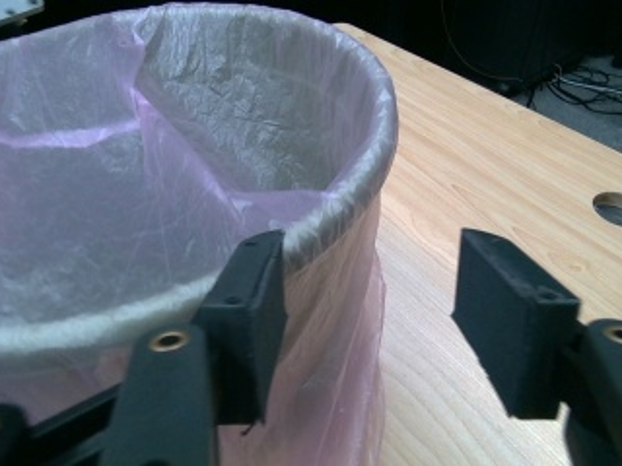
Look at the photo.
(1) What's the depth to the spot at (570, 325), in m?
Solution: The depth is 0.067 m.
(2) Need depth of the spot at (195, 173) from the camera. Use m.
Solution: 0.250 m, roughly.
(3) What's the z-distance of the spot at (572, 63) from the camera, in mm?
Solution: It's roughly 1783 mm from the lens.
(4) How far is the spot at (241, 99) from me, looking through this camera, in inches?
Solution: I'd say 9.6 in.
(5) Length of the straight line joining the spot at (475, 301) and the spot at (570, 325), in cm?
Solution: roughly 2.3 cm
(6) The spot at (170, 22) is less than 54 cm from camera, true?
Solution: yes
